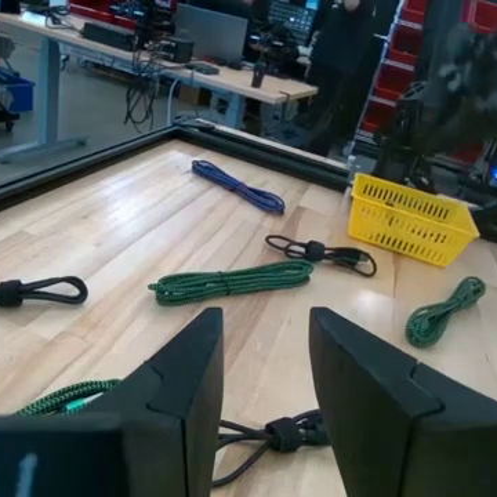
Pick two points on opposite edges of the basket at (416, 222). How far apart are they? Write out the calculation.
True size ~ 14.0 cm
Edges: (352, 206), (471, 240)
Size in the image = sqrt((471 - 352)**2 + (240 - 206)**2) = 124 px
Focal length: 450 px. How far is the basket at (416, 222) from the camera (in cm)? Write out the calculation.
Depth = focal length * true size / size in the image = 450 * 14.0 / 124 = 50.8 cm
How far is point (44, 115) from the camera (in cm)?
283.3
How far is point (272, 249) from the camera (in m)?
0.497
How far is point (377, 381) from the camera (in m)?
0.068
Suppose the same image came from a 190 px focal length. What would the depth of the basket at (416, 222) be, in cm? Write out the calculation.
Depth = focal length * true size / size in the image = 190 * 14.0 / 124 = 21.5 cm
